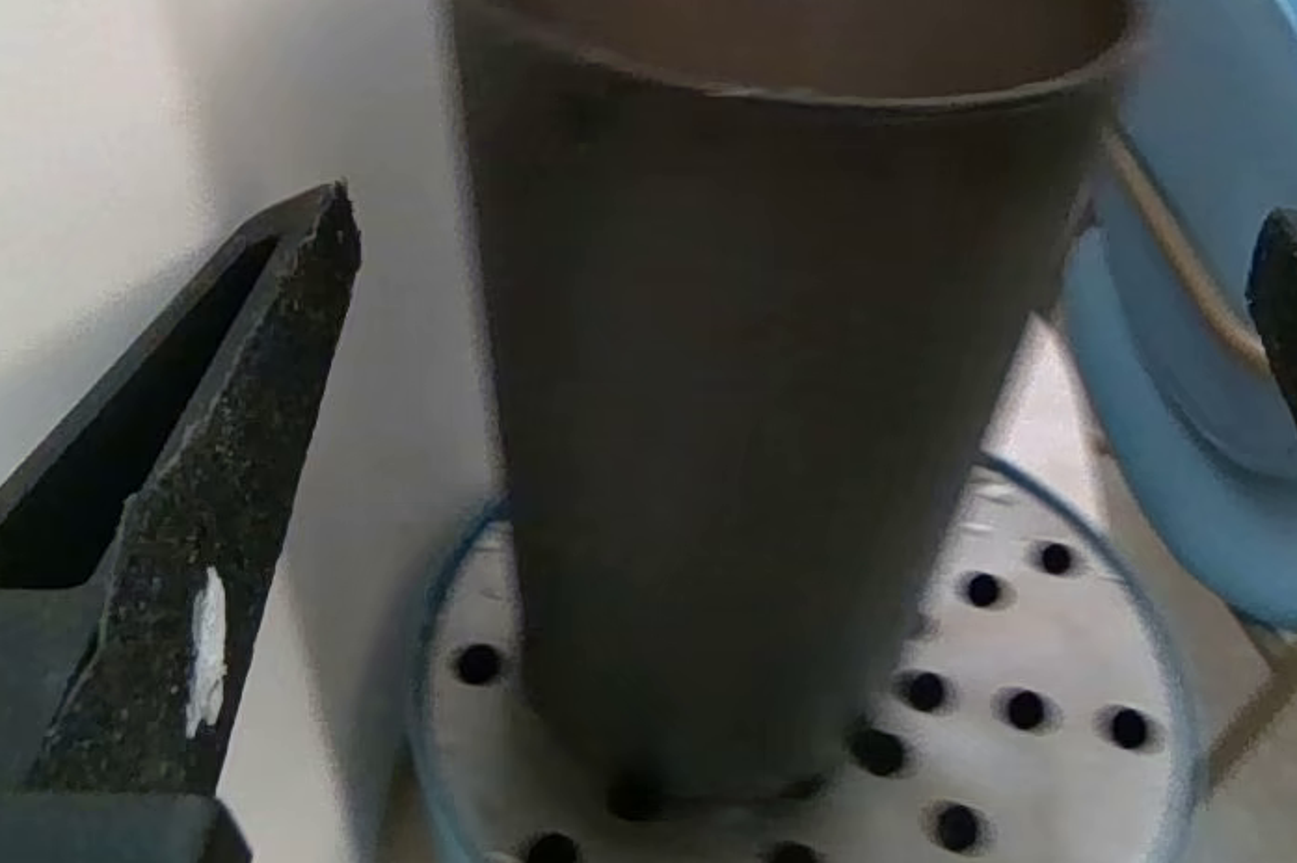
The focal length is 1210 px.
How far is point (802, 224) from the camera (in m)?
0.120
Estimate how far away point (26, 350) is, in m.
0.126
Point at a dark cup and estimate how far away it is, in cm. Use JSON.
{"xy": [788, 43], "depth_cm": 17.5}
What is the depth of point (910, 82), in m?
0.170
